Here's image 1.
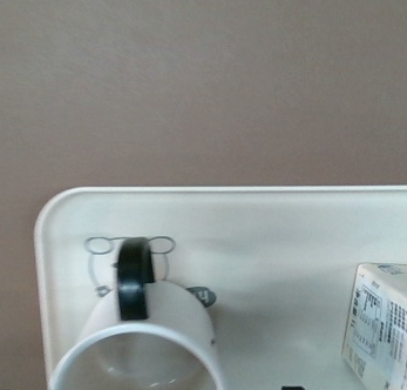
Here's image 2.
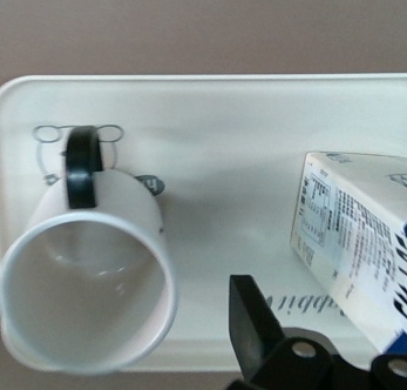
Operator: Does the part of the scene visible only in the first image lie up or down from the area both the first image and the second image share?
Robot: Up
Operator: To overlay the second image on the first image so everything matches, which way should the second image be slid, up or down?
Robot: Down
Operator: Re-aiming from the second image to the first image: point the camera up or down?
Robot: Up
